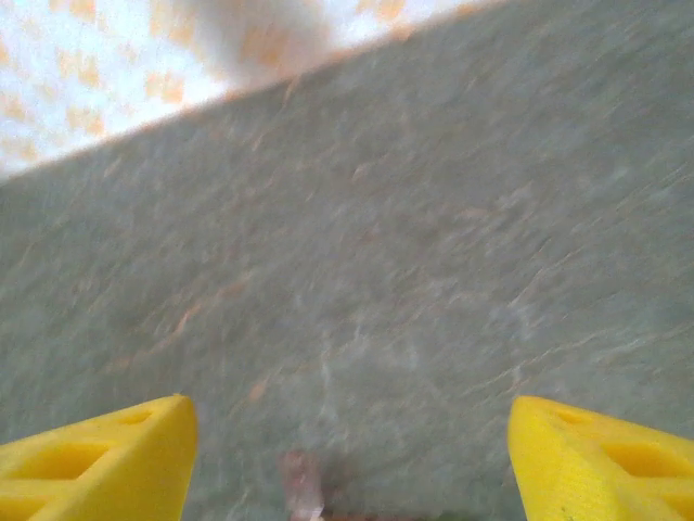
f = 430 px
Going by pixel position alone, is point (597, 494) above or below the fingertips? below
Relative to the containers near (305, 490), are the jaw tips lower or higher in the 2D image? higher
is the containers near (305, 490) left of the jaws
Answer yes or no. yes
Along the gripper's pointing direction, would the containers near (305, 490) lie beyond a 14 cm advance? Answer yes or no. no
